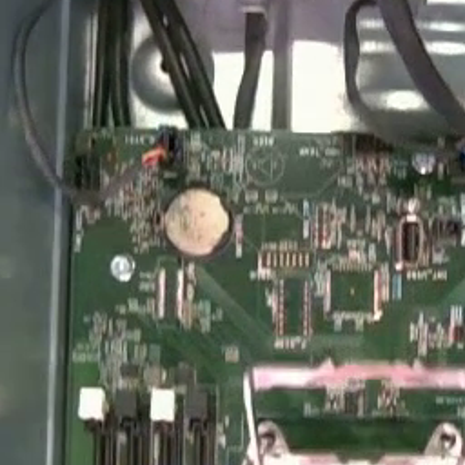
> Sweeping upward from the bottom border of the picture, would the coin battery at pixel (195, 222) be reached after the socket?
Yes
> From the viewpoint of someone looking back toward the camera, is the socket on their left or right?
Left
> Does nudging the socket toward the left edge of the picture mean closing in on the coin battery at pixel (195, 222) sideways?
Yes
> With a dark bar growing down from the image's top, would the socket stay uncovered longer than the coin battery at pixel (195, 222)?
Yes
